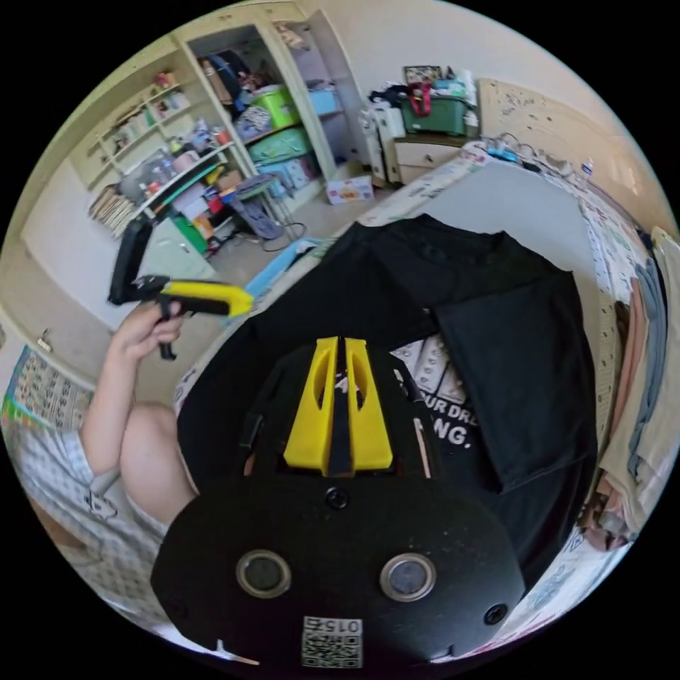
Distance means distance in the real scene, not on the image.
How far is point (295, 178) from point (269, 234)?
124.5cm

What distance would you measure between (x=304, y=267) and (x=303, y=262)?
26mm

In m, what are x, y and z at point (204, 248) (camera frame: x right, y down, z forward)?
(-2.123, -1.492, 2.438)

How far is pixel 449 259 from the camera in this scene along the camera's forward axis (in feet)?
1.503

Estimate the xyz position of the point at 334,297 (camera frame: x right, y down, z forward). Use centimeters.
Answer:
(-2.0, -12.0, 47.8)

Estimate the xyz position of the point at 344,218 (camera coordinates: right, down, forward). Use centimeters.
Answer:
(2.0, -157.8, 219.2)

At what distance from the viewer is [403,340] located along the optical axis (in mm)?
380

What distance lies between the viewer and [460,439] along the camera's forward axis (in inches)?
10.93

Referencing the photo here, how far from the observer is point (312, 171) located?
259.6cm

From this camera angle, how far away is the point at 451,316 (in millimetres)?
367

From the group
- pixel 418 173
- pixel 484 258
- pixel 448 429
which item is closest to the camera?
pixel 448 429

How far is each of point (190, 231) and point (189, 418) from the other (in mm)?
2980

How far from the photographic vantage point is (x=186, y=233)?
201.4 centimetres

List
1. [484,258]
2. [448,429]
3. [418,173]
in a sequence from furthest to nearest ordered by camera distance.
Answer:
[418,173] > [484,258] > [448,429]

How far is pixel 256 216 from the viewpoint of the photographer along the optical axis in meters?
2.071

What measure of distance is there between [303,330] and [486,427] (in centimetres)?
41.2

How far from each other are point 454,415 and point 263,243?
2.931 meters

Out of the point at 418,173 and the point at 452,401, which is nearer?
the point at 452,401

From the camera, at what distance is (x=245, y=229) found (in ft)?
8.920

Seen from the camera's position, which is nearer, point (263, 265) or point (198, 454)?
point (198, 454)

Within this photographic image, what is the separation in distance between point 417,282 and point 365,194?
8.518 feet

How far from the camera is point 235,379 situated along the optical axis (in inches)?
17.48

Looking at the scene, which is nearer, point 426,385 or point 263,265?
point 426,385
